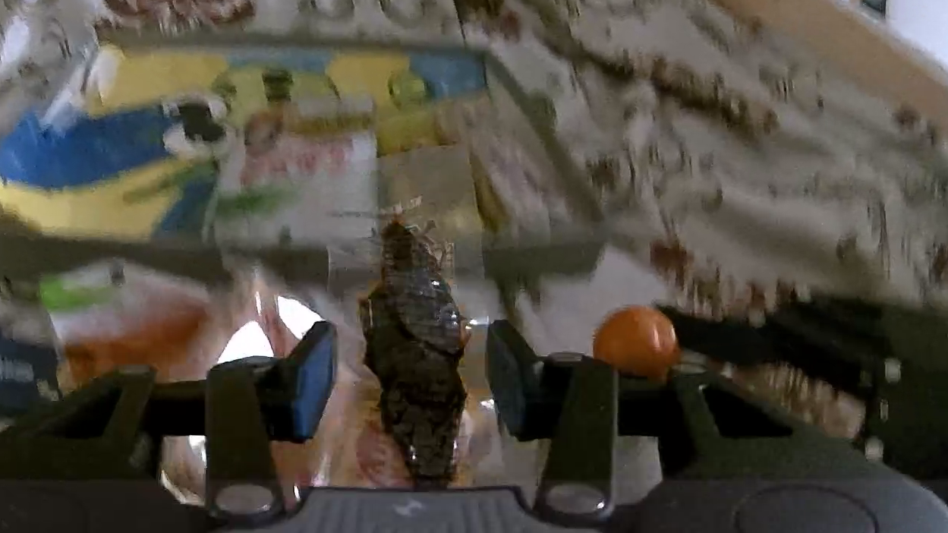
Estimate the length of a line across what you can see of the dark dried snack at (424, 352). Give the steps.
Physical size: about 2.6 cm
Edges: (366, 360), (464, 348)
Size in the image = sqrt((464 - 366)^2 + (360 - 348)^2) = 99 px
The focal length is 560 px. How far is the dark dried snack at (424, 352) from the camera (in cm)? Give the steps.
Distance = focal length * physical size / size in the image = 560 * 2.6 / 99 = 14.7 cm
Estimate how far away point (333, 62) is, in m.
0.46
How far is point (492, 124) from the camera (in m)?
0.38
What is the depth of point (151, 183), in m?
0.32
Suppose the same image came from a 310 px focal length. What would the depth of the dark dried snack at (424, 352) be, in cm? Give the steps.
Distance = focal length * physical size / size in the image = 310 * 2.6 / 99 = 8.1 cm
